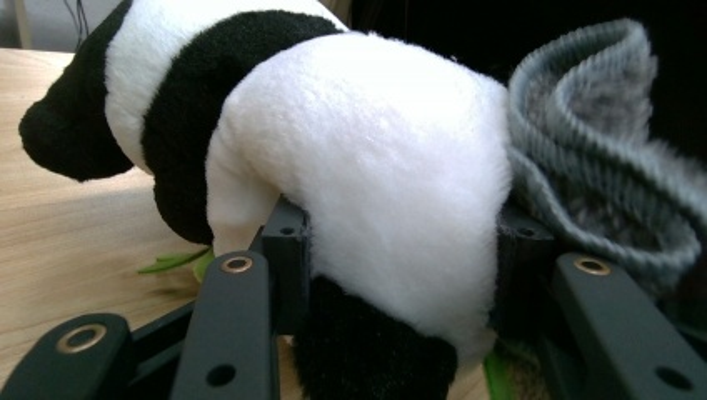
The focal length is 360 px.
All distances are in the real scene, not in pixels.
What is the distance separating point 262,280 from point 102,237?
18.4cm

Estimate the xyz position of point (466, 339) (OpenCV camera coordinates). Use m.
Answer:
(0.026, 0.032, 0.083)

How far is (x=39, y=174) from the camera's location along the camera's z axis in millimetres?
214

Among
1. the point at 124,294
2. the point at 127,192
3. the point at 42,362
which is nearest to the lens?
the point at 42,362

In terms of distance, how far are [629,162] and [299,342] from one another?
0.080 metres

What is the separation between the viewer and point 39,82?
27.3cm

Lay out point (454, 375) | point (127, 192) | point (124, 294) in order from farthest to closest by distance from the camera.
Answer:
point (127, 192), point (124, 294), point (454, 375)

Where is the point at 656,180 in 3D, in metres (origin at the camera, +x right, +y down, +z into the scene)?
(0.069, -0.004, 0.082)

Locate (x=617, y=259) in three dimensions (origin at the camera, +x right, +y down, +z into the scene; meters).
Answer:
(0.054, 0.012, 0.074)

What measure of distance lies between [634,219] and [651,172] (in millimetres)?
14

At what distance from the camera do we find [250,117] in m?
0.087

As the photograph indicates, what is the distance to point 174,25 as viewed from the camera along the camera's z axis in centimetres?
10.7

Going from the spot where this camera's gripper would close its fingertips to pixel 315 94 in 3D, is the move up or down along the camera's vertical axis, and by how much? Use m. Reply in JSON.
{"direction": "up", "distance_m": 0.027}

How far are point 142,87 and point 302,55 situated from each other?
0.223ft

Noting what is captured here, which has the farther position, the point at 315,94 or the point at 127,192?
the point at 127,192

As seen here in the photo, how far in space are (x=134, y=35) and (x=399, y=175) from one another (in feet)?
0.352

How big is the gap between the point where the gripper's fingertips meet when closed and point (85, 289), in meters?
0.162

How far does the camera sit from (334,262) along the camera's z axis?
0.272 feet

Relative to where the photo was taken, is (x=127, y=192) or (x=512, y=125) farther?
(x=127, y=192)

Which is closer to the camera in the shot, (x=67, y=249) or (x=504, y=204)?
(x=504, y=204)

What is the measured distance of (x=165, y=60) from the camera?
0.374 ft

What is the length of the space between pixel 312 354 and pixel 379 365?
0.014 meters

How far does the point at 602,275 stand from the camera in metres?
0.065

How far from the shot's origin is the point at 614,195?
0.077 m

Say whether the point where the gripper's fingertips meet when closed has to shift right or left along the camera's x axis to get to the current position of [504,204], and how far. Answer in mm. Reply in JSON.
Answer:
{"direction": "right", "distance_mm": 26}

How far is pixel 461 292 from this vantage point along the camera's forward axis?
0.260ft

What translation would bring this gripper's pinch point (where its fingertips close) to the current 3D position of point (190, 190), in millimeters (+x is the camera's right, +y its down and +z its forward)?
(-64, -5, 9)
